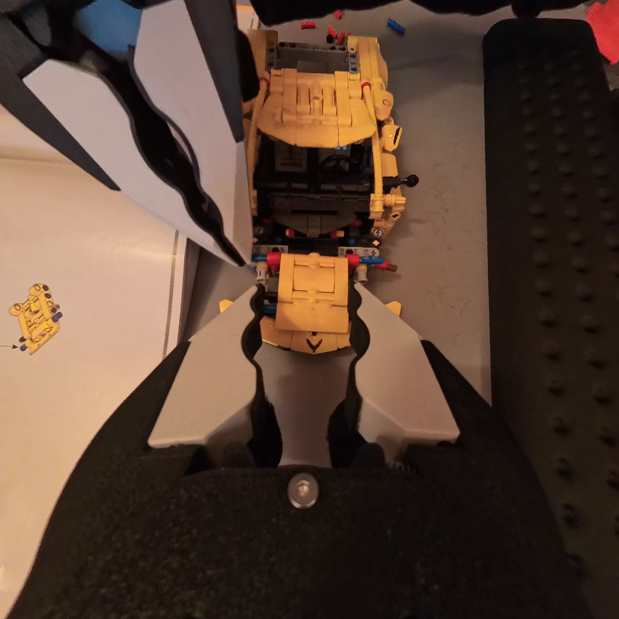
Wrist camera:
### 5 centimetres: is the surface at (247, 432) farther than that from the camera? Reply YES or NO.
YES.

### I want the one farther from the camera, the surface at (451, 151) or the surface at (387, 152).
The surface at (451, 151).

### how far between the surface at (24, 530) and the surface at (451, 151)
39.7 centimetres.

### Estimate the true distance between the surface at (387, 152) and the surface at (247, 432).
19.4 centimetres.

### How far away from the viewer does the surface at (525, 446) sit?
14.9 centimetres.

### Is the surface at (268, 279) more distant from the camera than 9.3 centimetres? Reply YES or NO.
YES.

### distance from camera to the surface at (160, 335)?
16.3 centimetres.

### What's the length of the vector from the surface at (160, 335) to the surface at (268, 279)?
7.6 centimetres.

